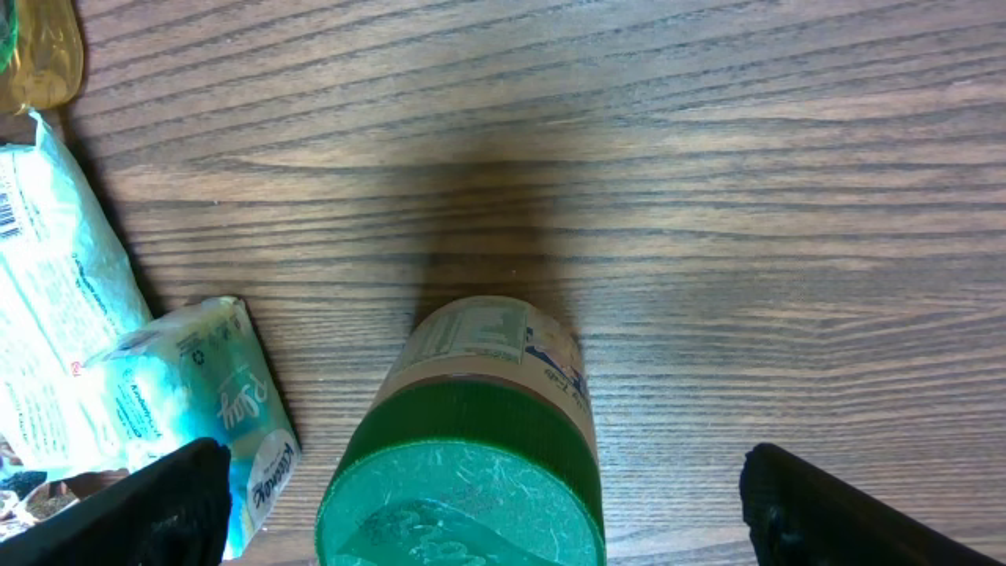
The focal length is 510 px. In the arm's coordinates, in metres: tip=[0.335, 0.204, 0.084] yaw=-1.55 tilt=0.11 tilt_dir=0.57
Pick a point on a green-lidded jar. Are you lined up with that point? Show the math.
Green-lidded jar: pixel (466, 485)
Going straight down, the gripper lands at: (500, 442)
Offset right in the picture ≈ -0.007 m
Offset up in the picture ≈ -0.007 m
Picture right, in the arm's axes = (cos(yaw), sin(yaw)) = (cos(-1.55), sin(-1.55)) = (0.021, -1.000)
Picture up, in the arm's axes = (-sin(yaw), cos(yaw)) = (1.000, 0.021)
Move = offset right × picture right + offset up × picture up = -0.007 × (0.021, -1.000) + (-0.007) × (1.000, 0.021) = (-0.007, 0.007) m
New position = tip + move = (0.335, 0.204) + (-0.007, 0.007) = (0.328, 0.211) m
Length of the move = √((-0.007)² + 0.007²) = 0.010 m
Lined up (within 0.02 m)? 0.010 < 0.02, so yes
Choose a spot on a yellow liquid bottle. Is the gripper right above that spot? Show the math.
Yellow liquid bottle: pixel (40, 33)
Going straight down, the gripper lands at: (500, 442)
Offset right in the picture ≈ -0.142 m
Offset up in the picture ≈ 0.084 m
Picture right, in the arm's axes = (cos(yaw), sin(yaw)) = (cos(-1.55), sin(-1.55)) = (0.021, -1.000)
Picture up, in the arm's axes = (-sin(yaw), cos(yaw)) = (1.000, 0.021)
Move = offset right × picture right + offset up × picture up = -0.142 × (0.021, -1.000) + 0.084 × (1.000, 0.021) = (0.081, 0.144) m
New position = tip + move = (0.335, 0.204) + (0.081, 0.144) = (0.416, 0.348) m
Length of the move = √(0.081² + 0.144²) = 0.165 m
Lined up (within 0.02 m)? 0.165 ≥ 0.02, so no
